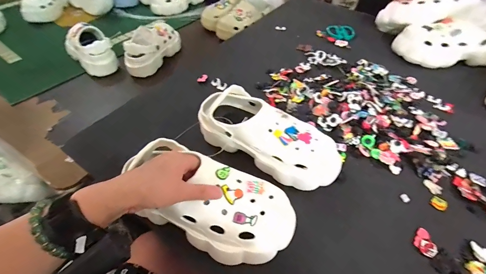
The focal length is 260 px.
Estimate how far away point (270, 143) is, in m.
0.423
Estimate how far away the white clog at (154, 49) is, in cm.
87.1
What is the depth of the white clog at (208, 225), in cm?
37.5
